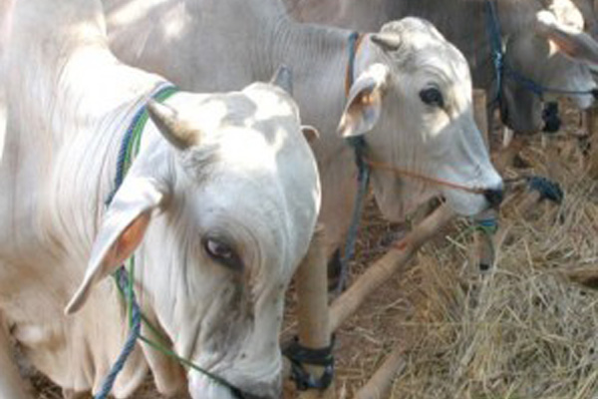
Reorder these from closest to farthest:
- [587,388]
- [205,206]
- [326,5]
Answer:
[205,206], [587,388], [326,5]

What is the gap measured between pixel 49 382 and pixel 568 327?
6.78ft

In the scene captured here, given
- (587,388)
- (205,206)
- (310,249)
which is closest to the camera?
(205,206)

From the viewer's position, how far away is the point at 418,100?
3.11 metres

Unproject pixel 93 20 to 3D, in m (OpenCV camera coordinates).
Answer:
(-0.63, -0.55, 2.61)

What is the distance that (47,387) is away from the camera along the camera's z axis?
3.45 meters

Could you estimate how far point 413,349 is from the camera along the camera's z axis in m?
3.15

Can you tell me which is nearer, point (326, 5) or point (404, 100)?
point (404, 100)

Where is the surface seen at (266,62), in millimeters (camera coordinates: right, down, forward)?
(-130, -551, 3443)

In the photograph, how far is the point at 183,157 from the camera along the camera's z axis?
177 centimetres

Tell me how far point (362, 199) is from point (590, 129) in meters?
2.39

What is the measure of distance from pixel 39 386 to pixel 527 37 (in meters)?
2.77

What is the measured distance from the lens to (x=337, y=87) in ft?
11.0

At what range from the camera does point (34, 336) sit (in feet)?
8.45

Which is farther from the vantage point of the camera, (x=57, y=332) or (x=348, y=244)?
(x=348, y=244)

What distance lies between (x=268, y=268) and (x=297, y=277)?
415 mm

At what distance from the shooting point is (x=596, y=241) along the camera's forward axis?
3916mm

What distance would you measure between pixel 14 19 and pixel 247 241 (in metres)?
1.28

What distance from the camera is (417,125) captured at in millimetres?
3131

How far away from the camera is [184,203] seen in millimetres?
1788

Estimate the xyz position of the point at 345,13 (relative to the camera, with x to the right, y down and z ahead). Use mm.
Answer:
(224, -898, 4133)

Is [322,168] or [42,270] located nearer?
[42,270]

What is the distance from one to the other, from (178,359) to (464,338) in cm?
154
